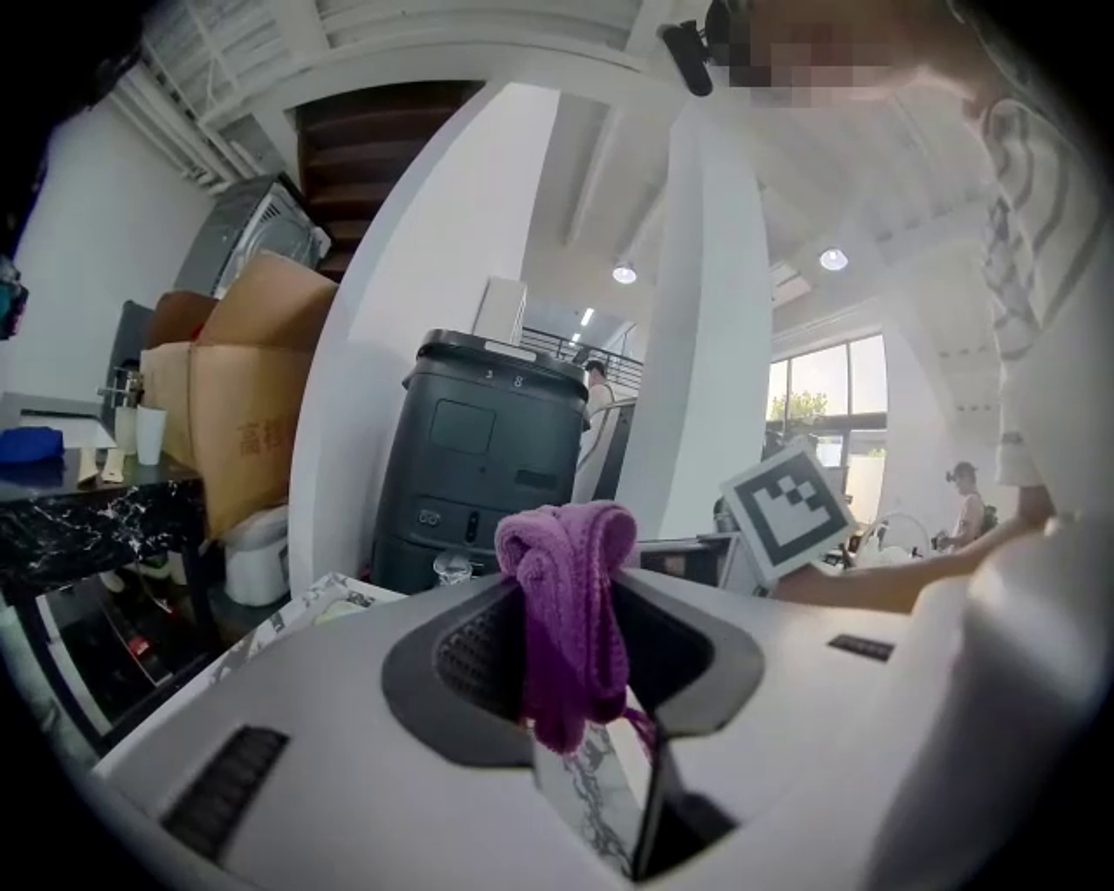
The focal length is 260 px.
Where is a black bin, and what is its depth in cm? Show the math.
Position in the image: (484, 446)
Endpoints: (390, 454), (572, 491)
Apparent size = √((572 − 390)² + (491 − 454)²) = 186 px
Real size ≈ 52.3 cm
Depth = focal length × real size / apparent size = 260 × 52.3 / 186 = 73.1 cm
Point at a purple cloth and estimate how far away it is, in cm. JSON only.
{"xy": [563, 556], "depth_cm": 9.1}
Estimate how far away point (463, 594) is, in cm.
8.2
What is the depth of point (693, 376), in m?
0.446
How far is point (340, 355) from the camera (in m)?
0.530
